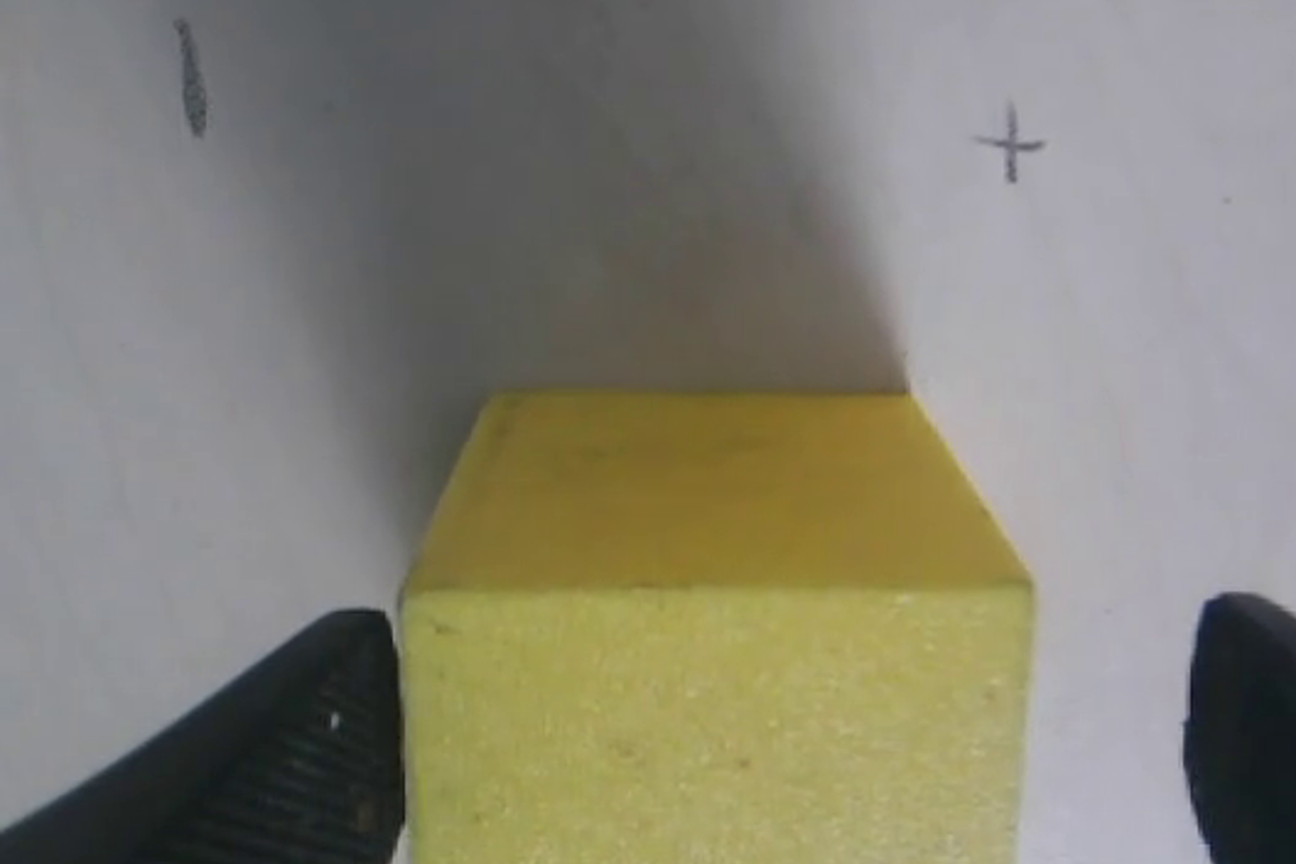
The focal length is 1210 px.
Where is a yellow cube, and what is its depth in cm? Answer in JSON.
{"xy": [717, 759], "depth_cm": 11.7}
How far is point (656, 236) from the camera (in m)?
0.165
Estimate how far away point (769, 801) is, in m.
0.118
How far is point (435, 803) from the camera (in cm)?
11.4
